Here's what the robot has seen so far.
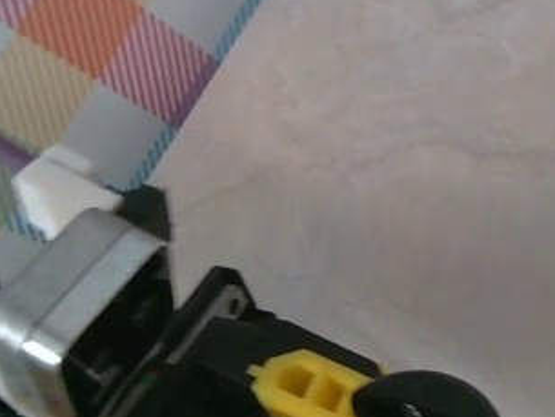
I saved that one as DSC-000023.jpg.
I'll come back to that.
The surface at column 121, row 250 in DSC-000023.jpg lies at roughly 17.9 centimetres from the camera.
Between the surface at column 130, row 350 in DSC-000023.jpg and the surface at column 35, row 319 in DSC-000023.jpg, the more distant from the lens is the surface at column 130, row 350 in DSC-000023.jpg.
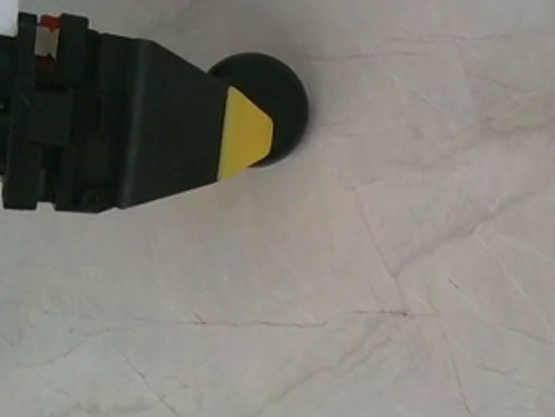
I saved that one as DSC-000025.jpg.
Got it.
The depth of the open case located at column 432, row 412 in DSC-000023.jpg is 18.2 centimetres.
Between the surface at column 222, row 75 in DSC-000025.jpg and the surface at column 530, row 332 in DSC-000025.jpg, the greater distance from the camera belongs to the surface at column 222, row 75 in DSC-000025.jpg.
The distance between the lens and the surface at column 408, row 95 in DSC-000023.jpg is 50.7 centimetres.
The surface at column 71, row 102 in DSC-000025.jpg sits 24.4 centimetres from the camera.
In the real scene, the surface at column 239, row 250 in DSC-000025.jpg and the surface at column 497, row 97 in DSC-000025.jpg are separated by 13.2 centimetres, point to point.
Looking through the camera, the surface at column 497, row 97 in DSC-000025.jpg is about 28.2 centimetres away.
